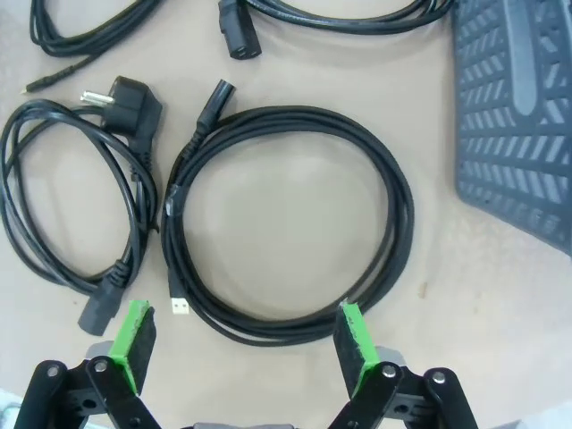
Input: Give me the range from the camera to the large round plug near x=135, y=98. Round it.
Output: ~17 centimetres
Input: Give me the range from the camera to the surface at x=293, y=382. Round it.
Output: ~25 centimetres
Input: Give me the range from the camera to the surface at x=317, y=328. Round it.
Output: ~22 centimetres
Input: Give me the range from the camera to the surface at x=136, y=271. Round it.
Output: ~21 centimetres
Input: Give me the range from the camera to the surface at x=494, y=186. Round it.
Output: ~16 centimetres
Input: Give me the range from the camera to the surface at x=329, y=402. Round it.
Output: ~25 centimetres
